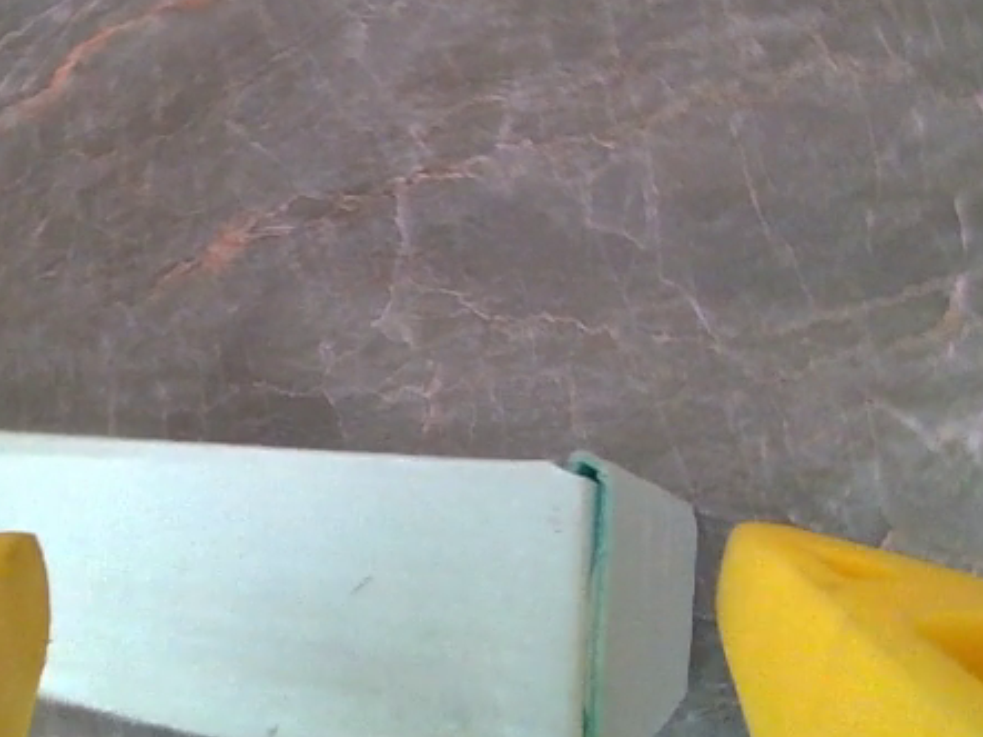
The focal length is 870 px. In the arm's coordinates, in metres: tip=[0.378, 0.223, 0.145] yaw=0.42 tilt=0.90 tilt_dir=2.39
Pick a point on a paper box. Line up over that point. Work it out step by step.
Paper box: at (238, 593)
Spot straight below the gripper: (462, 567)
Offset right in the image ≈ -0.036 m
Offset up in the image ≈ -0.004 m
Image right, in the arm's axes = (cos(yaw), sin(yaw)) = (cos(0.42), sin(0.42)) = (0.913, 0.408)
Image up, in the arm's axes = (-sin(yaw), cos(yaw)) = (-0.408, 0.913)
Move = offset right · image right + offset up · image up = -0.036 · (0.913, 0.408) + (-0.004) · (-0.408, 0.913) = (-0.031, -0.018) m
New position = tip + move = (0.378, 0.223) + (-0.031, -0.018) = (0.347, 0.205) m
Length of the move = √((-0.031)² + (-0.018)²) = 0.036 m
Lined up to begin with (within 0.02 m)? 0.036 ≥ 0.02, so no
